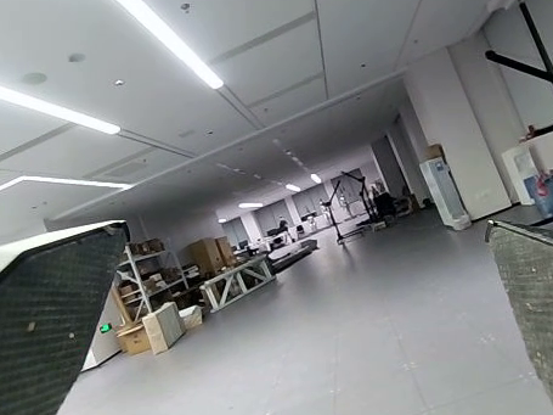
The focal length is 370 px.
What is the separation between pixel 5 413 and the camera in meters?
0.069

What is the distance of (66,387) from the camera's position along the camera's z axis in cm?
8.5

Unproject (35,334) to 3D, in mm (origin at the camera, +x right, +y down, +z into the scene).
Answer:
(-45, 24, 74)

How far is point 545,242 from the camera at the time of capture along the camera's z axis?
0.229 ft

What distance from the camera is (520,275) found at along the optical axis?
0.081 meters

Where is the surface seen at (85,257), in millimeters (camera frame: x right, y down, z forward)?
(-42, 11, 87)

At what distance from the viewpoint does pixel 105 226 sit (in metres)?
0.095

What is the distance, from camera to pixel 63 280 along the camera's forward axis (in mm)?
80

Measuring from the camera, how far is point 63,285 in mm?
80

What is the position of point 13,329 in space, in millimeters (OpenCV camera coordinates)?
(-45, 21, 69)

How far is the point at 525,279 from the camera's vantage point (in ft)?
0.260

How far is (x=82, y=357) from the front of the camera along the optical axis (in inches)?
3.51
